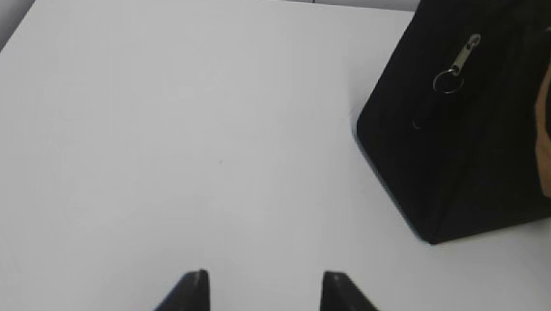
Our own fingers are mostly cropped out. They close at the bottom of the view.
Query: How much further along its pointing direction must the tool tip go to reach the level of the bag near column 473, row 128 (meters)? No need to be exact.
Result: approx. 0.26m
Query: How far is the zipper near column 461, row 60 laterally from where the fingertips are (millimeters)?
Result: 157mm to the right
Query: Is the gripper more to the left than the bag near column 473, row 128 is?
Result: yes
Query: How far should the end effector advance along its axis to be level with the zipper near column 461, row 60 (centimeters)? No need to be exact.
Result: approx. 28cm
